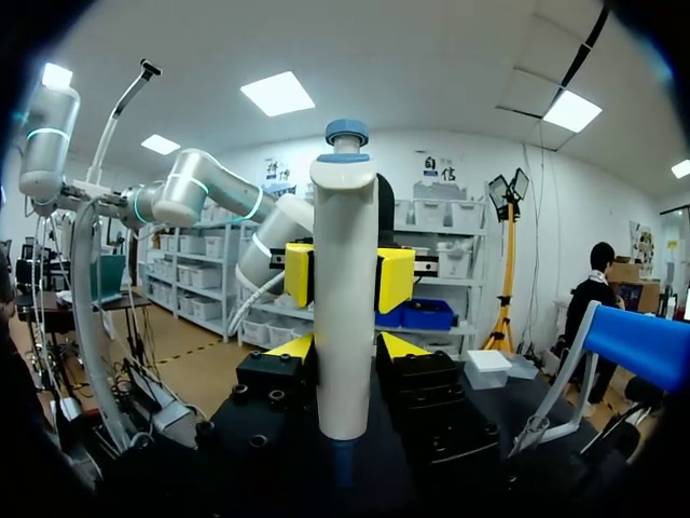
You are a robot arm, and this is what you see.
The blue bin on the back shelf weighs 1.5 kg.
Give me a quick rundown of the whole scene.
It's a lab or workshop seen through a fisheye lens, with a gripper in the foreground around an upright white cylindrical object with a blue top. A white robot arm is on the left, shelves of storage bins line the back wall, and a work-light stand is to the right. A person in dark clothes is at the far right, near some cardboard boxes.
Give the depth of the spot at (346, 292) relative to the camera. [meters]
Estimated at 0.09 metres.
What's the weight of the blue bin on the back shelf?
The blue bin on the back shelf weighs 1.5 kg.
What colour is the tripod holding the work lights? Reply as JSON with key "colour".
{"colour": "yellow-orange"}
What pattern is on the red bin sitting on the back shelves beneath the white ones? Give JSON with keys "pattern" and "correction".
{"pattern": null, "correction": "The bin on the back shelf is blue, not red."}
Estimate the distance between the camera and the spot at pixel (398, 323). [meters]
It's 1.74 metres away.
